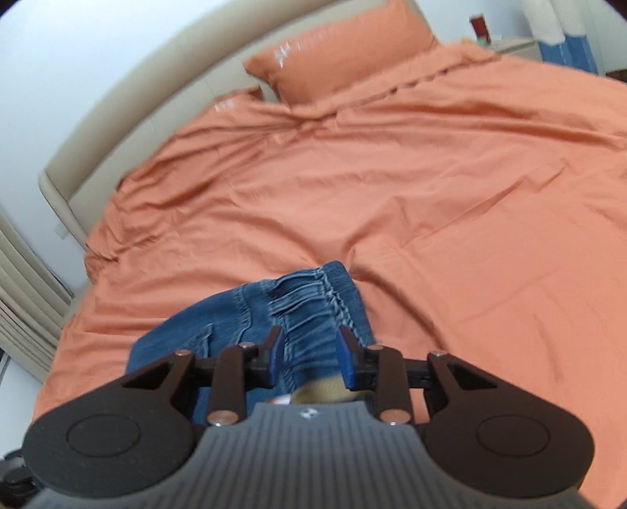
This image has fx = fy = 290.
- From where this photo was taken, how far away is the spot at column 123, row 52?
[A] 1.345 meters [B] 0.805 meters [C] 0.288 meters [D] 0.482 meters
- [B] 0.805 meters
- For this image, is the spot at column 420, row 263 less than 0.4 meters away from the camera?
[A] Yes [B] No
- [A] Yes
